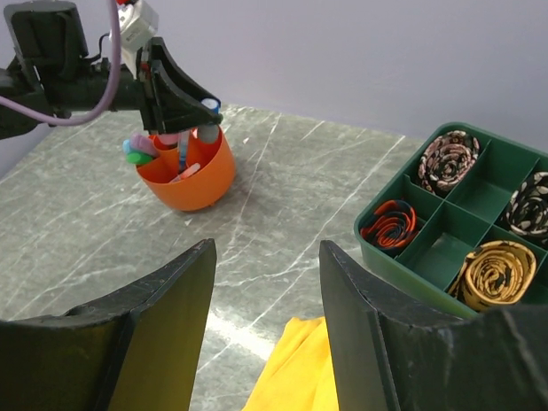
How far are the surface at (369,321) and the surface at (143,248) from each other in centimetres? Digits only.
56.4
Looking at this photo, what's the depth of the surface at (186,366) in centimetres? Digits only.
10.5
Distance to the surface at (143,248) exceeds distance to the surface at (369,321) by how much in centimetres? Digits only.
51.0
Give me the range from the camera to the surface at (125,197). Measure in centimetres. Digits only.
65.6
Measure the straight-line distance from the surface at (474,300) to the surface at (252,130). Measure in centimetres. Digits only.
48.0
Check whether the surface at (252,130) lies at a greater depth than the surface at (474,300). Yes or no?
yes
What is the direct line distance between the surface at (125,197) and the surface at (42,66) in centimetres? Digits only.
30.8
